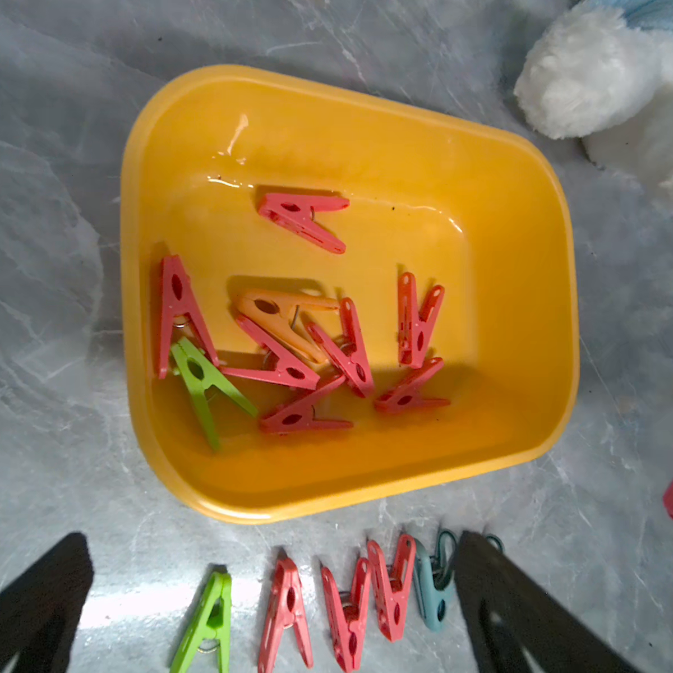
With columns numbered from the right edge, is the column shift that would bring the white plush bear at (668, 88) to the centre negative or positive?
A. positive B. negative
A.
If the photo were mistakenly rotated 180 degrees and then flipped top-to-bottom, which side of centre would the white plush bear at (668, 88) be on, left or right?
A. left B. right
A.
